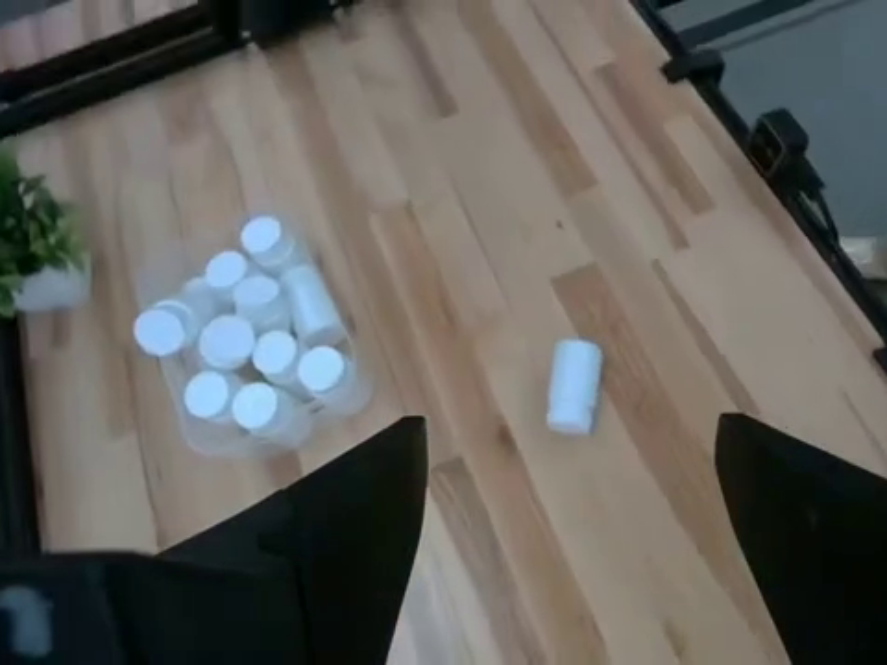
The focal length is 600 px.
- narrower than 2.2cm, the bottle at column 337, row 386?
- no
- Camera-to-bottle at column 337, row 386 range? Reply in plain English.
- That's 46.3cm.
